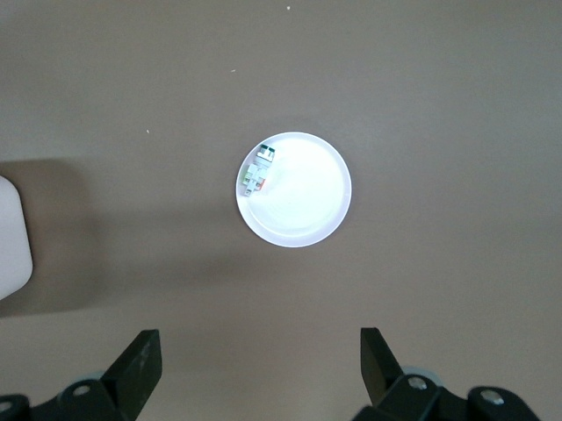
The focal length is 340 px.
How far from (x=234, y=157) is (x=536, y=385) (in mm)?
674

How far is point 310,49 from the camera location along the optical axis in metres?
0.533

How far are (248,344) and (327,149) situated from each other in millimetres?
359

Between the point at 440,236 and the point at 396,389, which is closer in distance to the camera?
the point at 396,389

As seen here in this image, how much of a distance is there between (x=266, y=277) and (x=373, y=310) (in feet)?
0.640

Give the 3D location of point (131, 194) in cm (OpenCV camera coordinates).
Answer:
(-24.9, -2.9, 55.6)

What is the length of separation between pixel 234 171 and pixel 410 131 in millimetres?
293

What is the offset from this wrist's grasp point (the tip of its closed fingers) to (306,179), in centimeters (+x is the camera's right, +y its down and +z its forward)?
(5.0, -11.3, 39.2)

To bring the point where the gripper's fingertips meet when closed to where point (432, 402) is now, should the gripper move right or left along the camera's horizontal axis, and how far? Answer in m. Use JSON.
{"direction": "right", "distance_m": 0.053}

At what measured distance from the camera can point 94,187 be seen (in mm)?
553

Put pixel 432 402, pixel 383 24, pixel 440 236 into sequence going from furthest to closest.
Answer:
pixel 440 236, pixel 383 24, pixel 432 402

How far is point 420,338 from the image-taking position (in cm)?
59.6

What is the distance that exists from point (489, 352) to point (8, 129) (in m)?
0.897

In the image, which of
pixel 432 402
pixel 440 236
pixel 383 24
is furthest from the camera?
pixel 440 236

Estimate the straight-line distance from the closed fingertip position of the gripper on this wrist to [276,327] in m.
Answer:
0.448

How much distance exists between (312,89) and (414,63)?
16.8cm

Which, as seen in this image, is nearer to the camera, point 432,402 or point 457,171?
point 432,402

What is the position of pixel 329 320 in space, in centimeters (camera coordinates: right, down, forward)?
(8.1, 18.9, 58.9)

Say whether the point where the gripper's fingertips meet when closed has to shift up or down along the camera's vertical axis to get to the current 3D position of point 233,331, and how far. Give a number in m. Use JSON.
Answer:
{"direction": "down", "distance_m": 0.147}

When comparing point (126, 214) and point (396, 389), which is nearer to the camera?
point (396, 389)

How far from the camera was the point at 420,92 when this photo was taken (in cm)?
54.4

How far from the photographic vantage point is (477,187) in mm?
564

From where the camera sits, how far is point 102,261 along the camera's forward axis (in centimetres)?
56.8

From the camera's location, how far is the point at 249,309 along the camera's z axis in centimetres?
58.4

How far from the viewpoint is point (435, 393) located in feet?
0.326

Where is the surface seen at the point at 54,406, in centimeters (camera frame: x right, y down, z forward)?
(-6.8, 5.8, 10.1)

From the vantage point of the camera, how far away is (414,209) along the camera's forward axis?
567 millimetres
